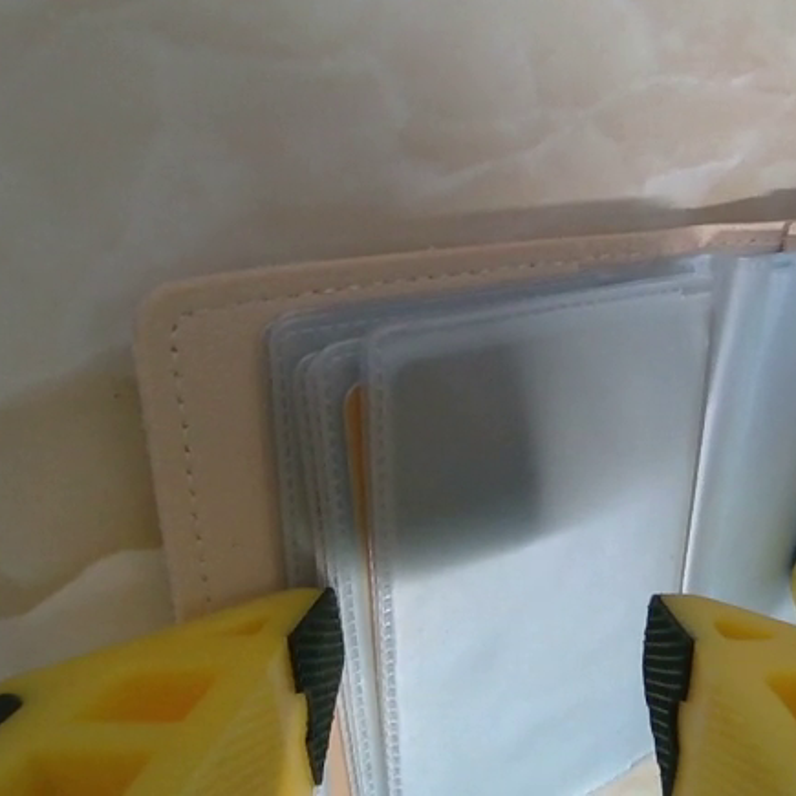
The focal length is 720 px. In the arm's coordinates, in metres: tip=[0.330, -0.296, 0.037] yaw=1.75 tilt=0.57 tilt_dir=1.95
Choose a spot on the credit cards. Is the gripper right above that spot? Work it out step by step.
Credit cards: at (355, 469)
Where the gripper would land: (437, 565)
Offset right in the image: about -0.011 m
Offset up in the image: about 0.018 m
Image right, in the arm's axes = (cos(yaw), sin(yaw)) = (cos(1.75), sin(1.75)) = (-0.178, 0.984)
Image up, in the arm's axes = (-sin(yaw), cos(yaw)) = (-0.984, -0.178)
Move = offset right * image right + offset up * image up = -0.011 * (-0.178, 0.984) + 0.018 * (-0.984, -0.178) = (-0.016, -0.014) m
New position = tip + move = (0.330, -0.296) + (-0.016, -0.014) = (0.314, -0.310) m
Distance to move = sqrt((-0.016)^2 + (-0.014)^2) = 0.021 m
Lined up (within 0.02 m)? 0.021 >= 0.02, so no
